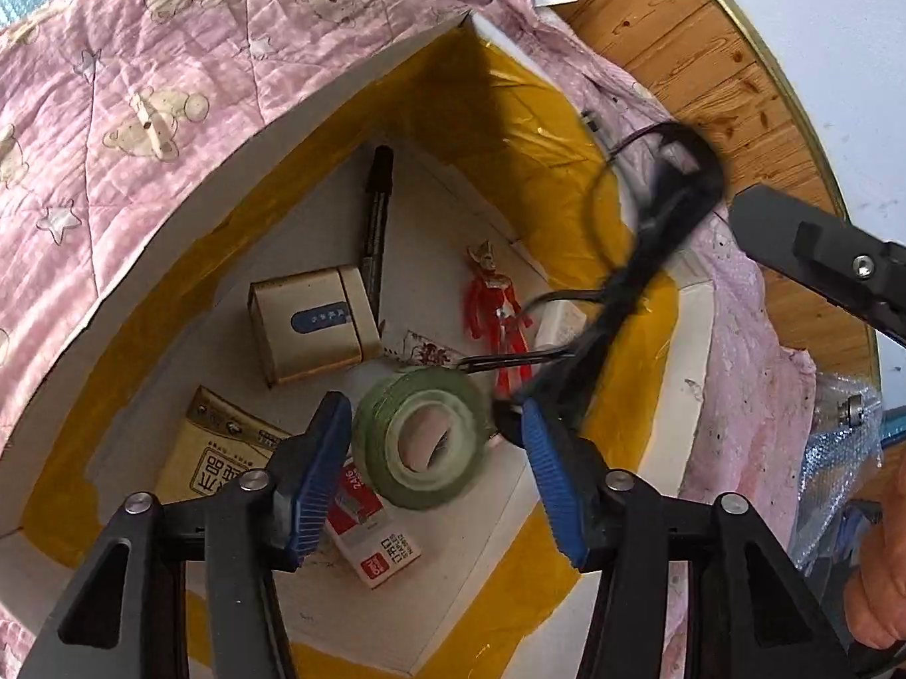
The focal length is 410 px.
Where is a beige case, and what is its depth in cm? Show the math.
Pixel: (310, 324)
Opposite edges: (302, 273), (325, 370)
Size in pixels = sqrt((325 - 302)^2 + (370 - 273)^2) = 100 px
Actual size ≈ 4.5 cm
Distance = focal length * actual size / size in pixels = 410 * 4.5 / 100 = 18.4 cm
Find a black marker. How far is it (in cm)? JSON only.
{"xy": [378, 224], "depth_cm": 24.2}
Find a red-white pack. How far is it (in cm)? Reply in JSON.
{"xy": [376, 543], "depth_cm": 18.5}
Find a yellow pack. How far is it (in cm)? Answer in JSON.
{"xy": [217, 457], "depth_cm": 15.4}
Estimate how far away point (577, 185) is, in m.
0.229
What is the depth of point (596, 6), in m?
0.370
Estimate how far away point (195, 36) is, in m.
0.206
